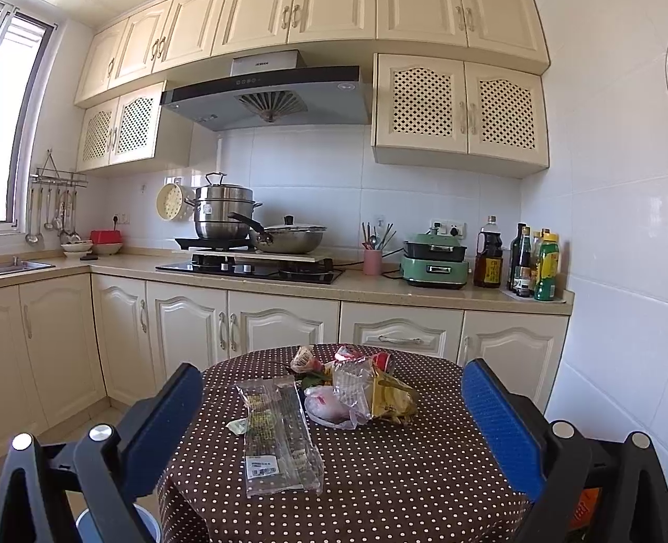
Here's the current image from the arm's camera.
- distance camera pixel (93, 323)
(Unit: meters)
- 1.269 m.
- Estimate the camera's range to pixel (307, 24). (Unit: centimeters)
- About 106.8 cm.
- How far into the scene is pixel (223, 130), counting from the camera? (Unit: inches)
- Depth: 64.1 in.
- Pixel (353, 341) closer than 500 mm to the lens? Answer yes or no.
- no
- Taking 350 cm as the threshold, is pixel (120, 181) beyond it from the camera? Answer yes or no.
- no
